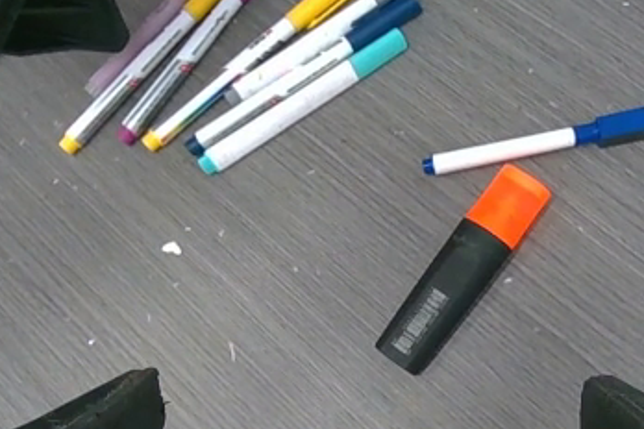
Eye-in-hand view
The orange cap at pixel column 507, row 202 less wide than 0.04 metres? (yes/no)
yes
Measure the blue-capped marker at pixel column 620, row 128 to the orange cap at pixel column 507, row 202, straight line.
0.063 metres
